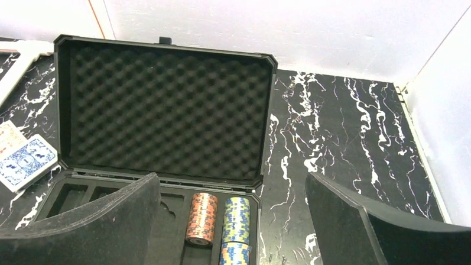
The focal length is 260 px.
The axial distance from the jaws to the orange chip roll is 5.7 cm.
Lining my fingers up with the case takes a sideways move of 11.1 cm to the left.
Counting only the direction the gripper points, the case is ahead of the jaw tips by 23.3 cm.
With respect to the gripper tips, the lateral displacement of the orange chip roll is 4.8 cm to the left.
